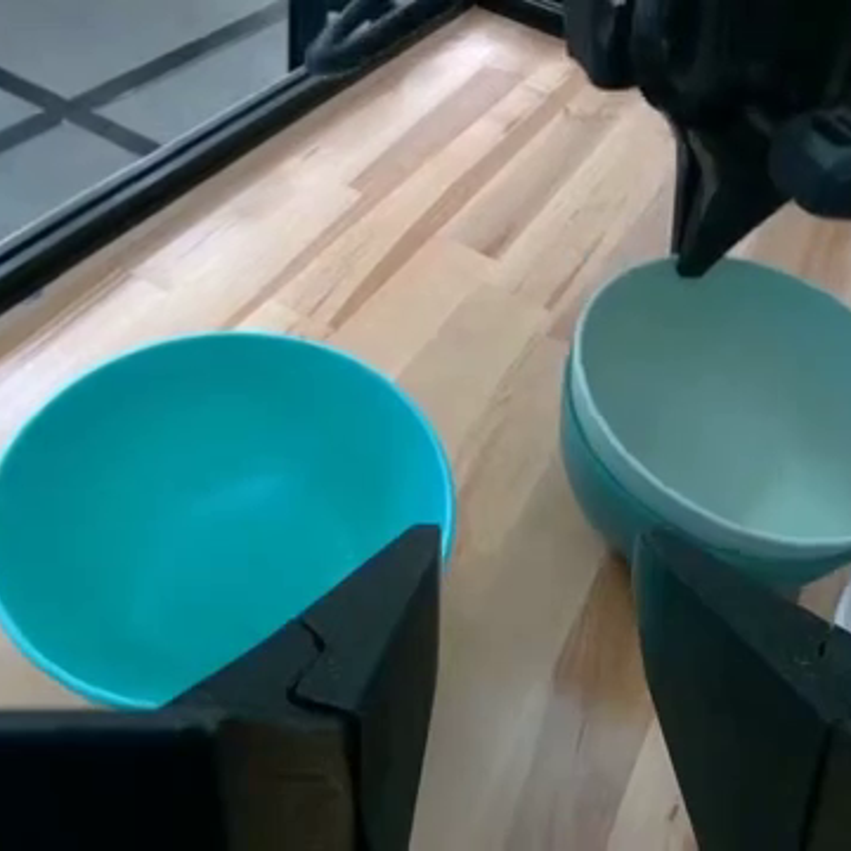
> Compute the distance along the gripper's forward axis from the finger tips to the teal bowl seen at (629, 509). [meters]
0.167 m
> What's the sideways correction so the jaws line up with the teal bowl seen at (629, 509)? [meters]
0.046 m to the right
